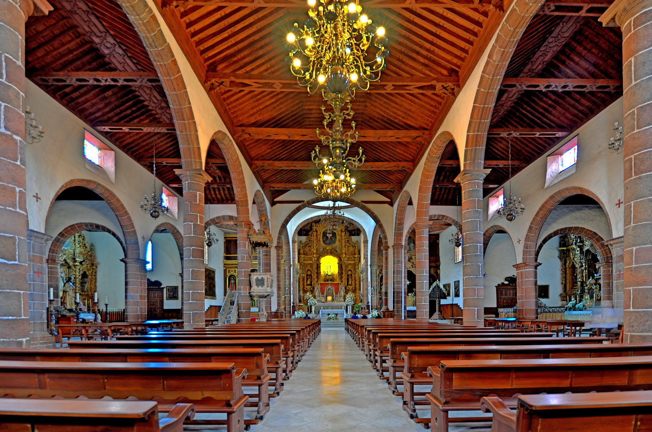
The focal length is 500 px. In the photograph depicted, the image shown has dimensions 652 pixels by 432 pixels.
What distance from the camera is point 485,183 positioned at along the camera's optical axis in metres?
19.2

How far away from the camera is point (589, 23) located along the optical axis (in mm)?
9742

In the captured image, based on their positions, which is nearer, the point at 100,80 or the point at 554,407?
the point at 554,407

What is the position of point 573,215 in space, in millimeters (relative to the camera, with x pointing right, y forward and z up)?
(8458, 16953, 7)

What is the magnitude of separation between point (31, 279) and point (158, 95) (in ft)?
17.0

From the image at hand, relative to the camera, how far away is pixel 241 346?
231 inches

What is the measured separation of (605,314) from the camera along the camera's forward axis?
14.1 metres

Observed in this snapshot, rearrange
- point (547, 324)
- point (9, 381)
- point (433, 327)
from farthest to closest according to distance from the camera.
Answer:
point (547, 324), point (433, 327), point (9, 381)

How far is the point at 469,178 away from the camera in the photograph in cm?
1075

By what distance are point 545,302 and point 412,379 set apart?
19815mm

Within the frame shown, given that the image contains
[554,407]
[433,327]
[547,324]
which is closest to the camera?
[554,407]

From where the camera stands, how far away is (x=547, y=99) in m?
13.0

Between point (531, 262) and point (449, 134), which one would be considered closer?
point (449, 134)

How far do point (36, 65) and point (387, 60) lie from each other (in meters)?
7.59

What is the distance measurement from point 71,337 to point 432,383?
47.0 feet

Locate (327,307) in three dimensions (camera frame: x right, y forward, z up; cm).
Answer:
(9, 2842, -521)

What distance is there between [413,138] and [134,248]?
9492 millimetres

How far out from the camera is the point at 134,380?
3.49 metres

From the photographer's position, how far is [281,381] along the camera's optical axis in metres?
6.83

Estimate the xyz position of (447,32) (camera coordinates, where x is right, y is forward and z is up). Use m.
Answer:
(2.47, 10.04, 3.71)

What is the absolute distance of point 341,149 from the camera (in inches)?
400

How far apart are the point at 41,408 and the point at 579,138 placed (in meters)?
14.2

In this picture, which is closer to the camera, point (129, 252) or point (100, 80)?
point (100, 80)
